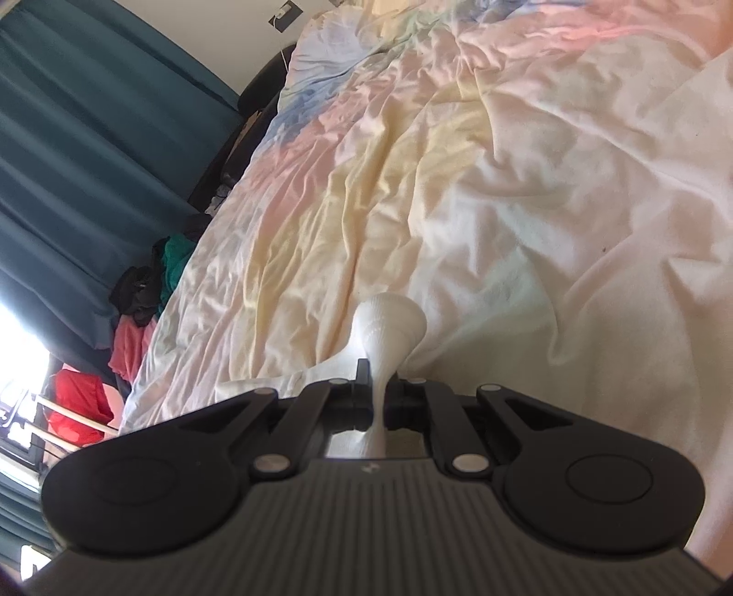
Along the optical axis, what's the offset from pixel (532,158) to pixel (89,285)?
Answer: 94.6 cm.
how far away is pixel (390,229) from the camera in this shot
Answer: 27.5 cm.
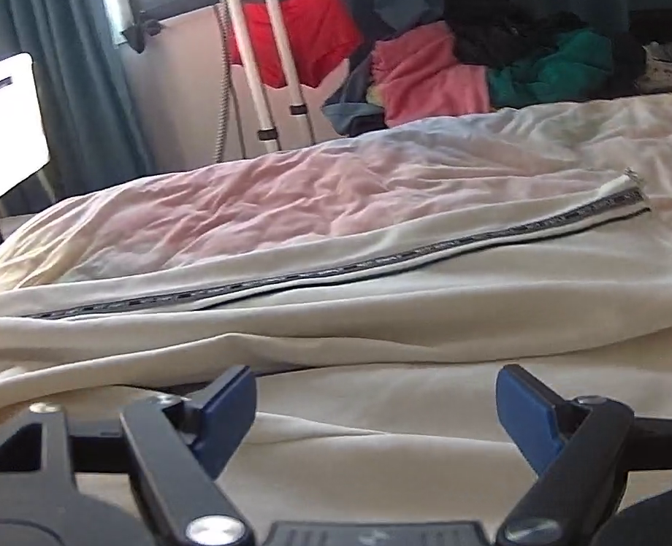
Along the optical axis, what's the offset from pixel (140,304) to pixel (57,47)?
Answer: 113.0 cm.
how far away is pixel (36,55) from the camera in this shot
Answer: 172.0 cm.
